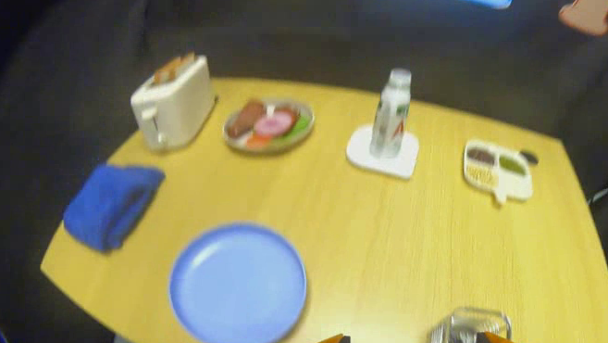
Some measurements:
nearer the camera? the worktop at (391, 249) or pixel (493, 170)
Answer in a sentence.
Between the worktop at (391, 249) and pixel (493, 170), the lens is nearest to the worktop at (391, 249).
Judging by depth only, is pixel (371, 59) nearer to the viewer than pixel (219, 239)? (Y/N)
N
Pixel (336, 261) and pixel (458, 190): which of them is farther from the lens? Answer in a sentence.
Between pixel (458, 190) and pixel (336, 261), the one that lies farther from the camera is pixel (458, 190).
At what distance from the camera does pixel (576, 234) appear? Answer in a sentence.
From where the picture was taken, pixel (576, 234) is about 14.4 inches away.
Pixel (210, 145) is how far from the camera? Answer in a sentence.
The distance between the lens and pixel (210, 145) is 25.0 inches.
How far are pixel (219, 239) and the worktop at (391, 249) from each other? Answer in a sentence.
The Euclidean distance from pixel (219, 239) to the worktop at (391, 249) measures 10.3 inches.
